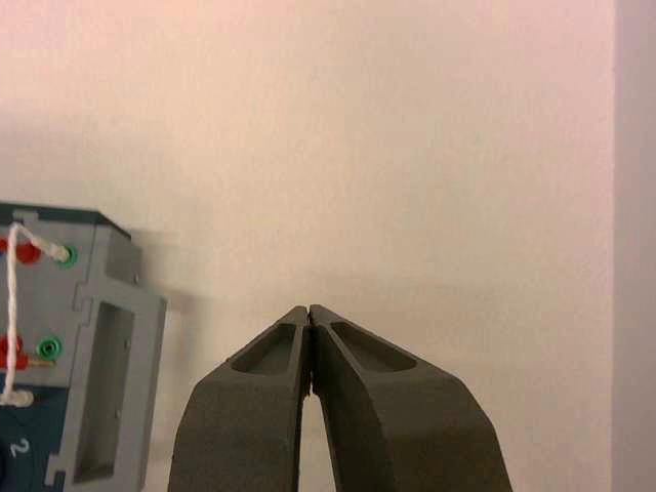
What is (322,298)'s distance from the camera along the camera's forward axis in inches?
14.17

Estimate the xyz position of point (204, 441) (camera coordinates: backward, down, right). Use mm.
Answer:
(-68, 31, -20)

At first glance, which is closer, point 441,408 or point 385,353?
point 441,408

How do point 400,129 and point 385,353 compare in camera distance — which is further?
point 400,129

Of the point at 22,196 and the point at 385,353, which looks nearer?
the point at 385,353

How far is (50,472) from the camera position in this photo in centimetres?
23.1

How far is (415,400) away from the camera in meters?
0.079

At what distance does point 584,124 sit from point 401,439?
0.445 meters

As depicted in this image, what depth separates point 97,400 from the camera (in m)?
0.255

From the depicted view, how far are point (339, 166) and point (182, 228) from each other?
145mm

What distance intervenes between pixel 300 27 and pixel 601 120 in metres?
0.295

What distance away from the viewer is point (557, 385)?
0.372m

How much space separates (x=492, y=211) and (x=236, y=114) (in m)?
0.242

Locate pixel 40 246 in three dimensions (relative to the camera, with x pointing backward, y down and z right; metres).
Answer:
(-0.246, 0.000, -0.173)

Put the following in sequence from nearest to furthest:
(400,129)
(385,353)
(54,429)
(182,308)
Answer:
(385,353), (54,429), (182,308), (400,129)

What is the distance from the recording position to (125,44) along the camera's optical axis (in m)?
0.383

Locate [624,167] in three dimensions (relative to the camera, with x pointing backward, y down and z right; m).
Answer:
(-0.414, -0.070, 0.263)

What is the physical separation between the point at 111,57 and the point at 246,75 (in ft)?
0.411

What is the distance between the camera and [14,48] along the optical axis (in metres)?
0.368

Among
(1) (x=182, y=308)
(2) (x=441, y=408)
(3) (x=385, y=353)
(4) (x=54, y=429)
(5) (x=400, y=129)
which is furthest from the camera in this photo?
(5) (x=400, y=129)

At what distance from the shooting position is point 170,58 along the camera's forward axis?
386 mm

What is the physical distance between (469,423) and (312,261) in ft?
0.966

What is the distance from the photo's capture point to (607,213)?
41.1cm
